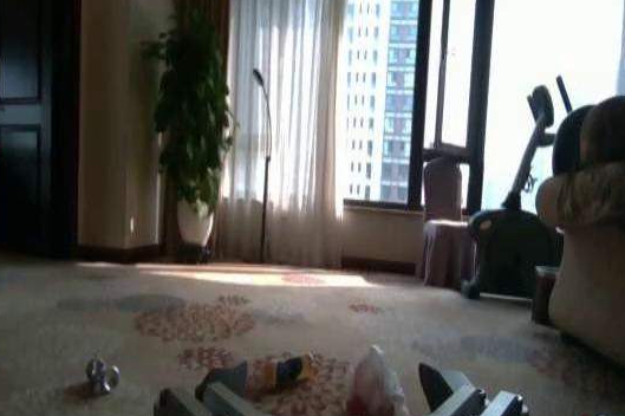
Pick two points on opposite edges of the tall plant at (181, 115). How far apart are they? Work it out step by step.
Actual size ≈ 62.2 cm
Edge pixels: (155, 119), (228, 108)
Size in pixels = sqrt((228 - 155)^2 + (119 - 108)^2) = 74 px
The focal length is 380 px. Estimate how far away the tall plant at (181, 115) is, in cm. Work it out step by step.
Depth = focal length * actual size / size in pixels = 380 * 62.2 / 74 = 319.4 cm
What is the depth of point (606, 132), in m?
1.76
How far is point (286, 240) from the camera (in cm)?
385.4
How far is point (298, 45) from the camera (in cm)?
386.2
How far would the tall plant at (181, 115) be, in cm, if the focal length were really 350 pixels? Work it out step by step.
Depth = focal length * actual size / size in pixels = 350 * 62.2 / 74 = 294.2 cm
